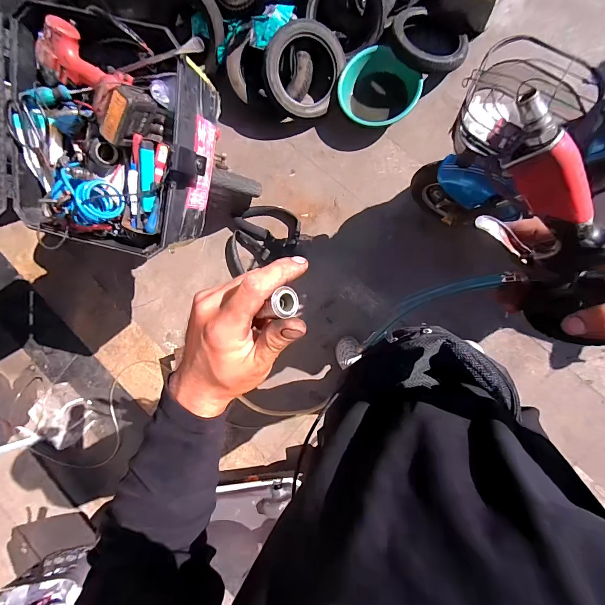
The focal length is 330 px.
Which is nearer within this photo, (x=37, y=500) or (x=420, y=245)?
(x=420, y=245)

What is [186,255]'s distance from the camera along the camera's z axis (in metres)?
1.732

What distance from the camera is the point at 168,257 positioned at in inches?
68.26

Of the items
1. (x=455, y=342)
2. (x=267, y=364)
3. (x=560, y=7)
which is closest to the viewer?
(x=267, y=364)

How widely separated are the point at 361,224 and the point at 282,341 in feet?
4.491

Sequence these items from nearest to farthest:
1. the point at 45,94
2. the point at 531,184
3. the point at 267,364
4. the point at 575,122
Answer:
the point at 531,184 → the point at 267,364 → the point at 45,94 → the point at 575,122

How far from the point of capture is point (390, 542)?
0.238m

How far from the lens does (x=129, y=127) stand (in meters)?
0.664

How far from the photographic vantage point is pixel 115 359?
5.948 ft

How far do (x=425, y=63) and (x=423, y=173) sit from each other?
1.660ft

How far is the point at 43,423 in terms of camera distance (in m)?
1.689

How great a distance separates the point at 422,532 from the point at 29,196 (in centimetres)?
101.3

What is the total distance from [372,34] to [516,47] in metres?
0.862

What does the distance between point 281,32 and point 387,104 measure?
0.536 meters

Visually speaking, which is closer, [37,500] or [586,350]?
[586,350]

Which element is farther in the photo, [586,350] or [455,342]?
[586,350]

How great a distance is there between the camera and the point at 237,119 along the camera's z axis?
1705mm

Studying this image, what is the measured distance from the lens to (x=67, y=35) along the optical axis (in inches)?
25.68

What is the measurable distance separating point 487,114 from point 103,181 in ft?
3.191

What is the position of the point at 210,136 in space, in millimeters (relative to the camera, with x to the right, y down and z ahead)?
(-235, -423, 843)

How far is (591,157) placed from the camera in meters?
0.765

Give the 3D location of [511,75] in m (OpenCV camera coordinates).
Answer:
(0.499, -0.541, 0.787)

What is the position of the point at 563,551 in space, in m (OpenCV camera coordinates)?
(0.158, 0.151, 0.200)
